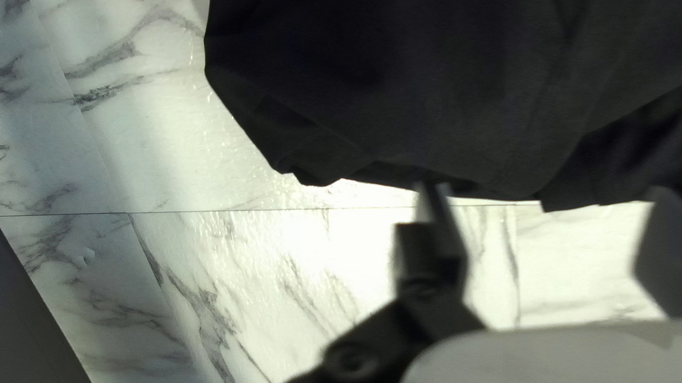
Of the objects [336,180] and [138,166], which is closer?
[336,180]

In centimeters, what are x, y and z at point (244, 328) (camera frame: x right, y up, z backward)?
(-8.6, -12.3, -45.9)

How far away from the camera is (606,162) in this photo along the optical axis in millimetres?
275

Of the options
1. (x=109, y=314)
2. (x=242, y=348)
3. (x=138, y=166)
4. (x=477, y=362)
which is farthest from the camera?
(x=109, y=314)

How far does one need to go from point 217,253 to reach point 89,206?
120 millimetres

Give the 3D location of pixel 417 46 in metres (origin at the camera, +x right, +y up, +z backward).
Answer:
(0.035, 0.066, -0.242)

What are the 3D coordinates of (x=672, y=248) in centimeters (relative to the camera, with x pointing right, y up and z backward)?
(8.6, -1.5, -13.7)

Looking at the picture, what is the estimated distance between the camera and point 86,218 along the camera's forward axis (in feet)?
1.464

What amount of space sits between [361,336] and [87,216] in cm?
41.0

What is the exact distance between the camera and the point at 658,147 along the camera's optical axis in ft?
0.878

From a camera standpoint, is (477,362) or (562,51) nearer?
(477,362)

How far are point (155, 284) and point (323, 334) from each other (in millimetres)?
161

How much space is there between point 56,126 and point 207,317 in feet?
0.668

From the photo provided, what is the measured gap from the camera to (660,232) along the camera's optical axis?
142mm

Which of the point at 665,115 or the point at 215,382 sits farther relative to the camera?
the point at 215,382

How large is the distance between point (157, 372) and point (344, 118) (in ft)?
1.312

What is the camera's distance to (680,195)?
0.137m

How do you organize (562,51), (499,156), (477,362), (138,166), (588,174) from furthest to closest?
(138,166)
(588,174)
(499,156)
(562,51)
(477,362)

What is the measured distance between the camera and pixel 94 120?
0.390m

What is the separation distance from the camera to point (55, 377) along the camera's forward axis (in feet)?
1.835

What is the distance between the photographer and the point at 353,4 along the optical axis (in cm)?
25.8

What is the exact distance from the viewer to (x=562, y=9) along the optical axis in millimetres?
229

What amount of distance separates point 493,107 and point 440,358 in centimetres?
18.5
